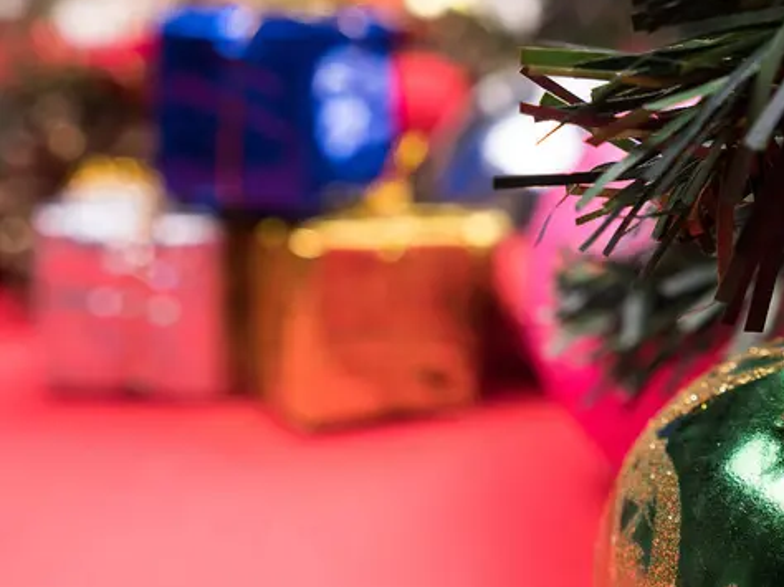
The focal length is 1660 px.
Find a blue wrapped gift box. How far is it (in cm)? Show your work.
Location: (273, 108)
Endpoints: (157, 114), (396, 101)
Size in pixels = √((396 - 157)² + (114 - 101)²) = 239 px
Physical size ≈ 4.0 cm
Distance = focal length · physical size / size in pixels = 1660 · 4.0 / 239 = 27.8 cm
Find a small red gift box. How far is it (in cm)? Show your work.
Location: (129, 298)
Endpoints: (52, 205), (212, 394)
Size in pixels = √((212 - 52)² + (394 - 205)²) = 248 px
Physical size ≈ 4.3 cm
Distance = focal length · physical size / size in pixels = 1660 · 4.3 / 248 = 28.8 cm
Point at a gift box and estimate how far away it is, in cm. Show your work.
Location: (371, 311)
Endpoints: (255, 367), (506, 229)
Size in pixels = √((506 - 255)² + (367 - 229)²) = 286 px
Physical size ≈ 4.8 cm
Distance = focal length · physical size / size in pixels = 1660 · 4.8 / 286 = 27.9 cm
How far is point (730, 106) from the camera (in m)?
0.144
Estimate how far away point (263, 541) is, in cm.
22.2
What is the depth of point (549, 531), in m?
0.220
